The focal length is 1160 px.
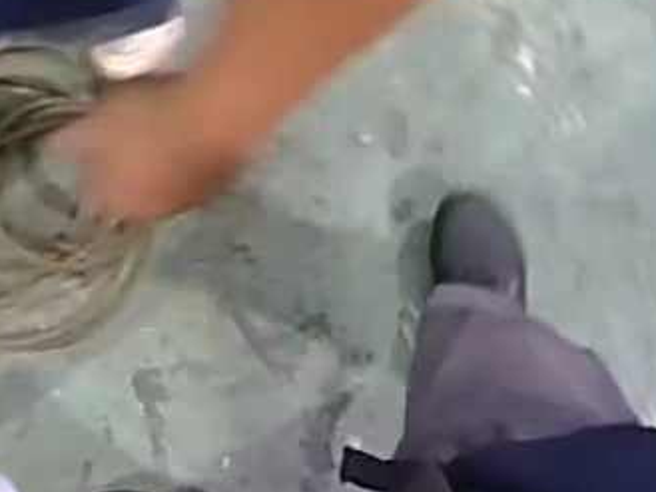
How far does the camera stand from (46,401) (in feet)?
4.921

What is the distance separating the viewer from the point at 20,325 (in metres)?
1.502

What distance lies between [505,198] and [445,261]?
0.459 feet

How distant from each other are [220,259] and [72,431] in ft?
0.971

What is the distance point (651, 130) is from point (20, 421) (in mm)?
929

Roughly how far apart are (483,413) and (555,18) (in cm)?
95.3

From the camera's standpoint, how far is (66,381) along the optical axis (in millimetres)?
1506

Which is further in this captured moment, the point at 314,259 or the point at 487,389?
the point at 314,259

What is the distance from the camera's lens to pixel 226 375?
1.520 m

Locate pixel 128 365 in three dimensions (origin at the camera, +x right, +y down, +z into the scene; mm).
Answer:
(-261, 157, 1514)

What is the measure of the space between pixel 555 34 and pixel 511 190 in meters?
0.218

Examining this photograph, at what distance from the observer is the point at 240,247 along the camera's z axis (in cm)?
153.4

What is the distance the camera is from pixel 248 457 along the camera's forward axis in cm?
151.8

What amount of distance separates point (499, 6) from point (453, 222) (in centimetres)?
30.8

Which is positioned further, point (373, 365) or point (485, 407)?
point (373, 365)

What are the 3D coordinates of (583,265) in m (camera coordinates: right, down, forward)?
(0.341, 0.027, 1.594)

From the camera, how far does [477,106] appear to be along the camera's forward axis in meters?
1.562

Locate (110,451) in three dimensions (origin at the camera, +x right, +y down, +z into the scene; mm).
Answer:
(-282, 267, 1498)

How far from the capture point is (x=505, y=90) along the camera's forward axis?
5.154 ft

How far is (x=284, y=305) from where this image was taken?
153.6cm
